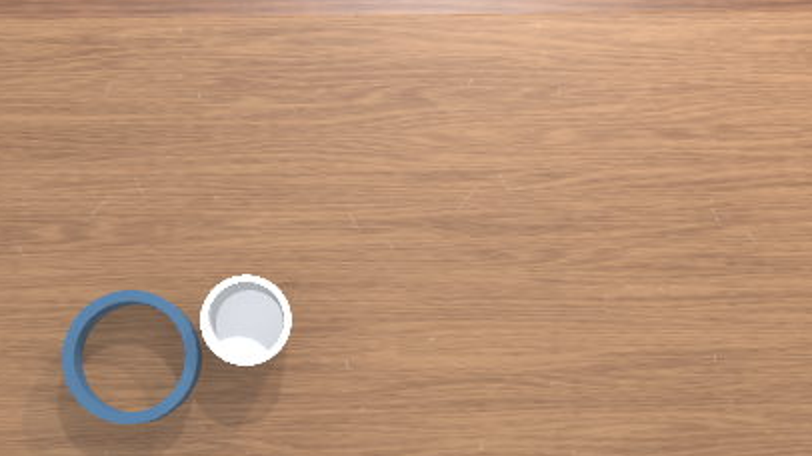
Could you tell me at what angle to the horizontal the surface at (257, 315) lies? 0 deg
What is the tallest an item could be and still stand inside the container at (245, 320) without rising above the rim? 3 cm
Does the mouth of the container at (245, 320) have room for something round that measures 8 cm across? no
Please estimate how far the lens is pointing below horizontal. 79 deg
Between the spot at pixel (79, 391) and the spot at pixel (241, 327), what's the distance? 12 cm
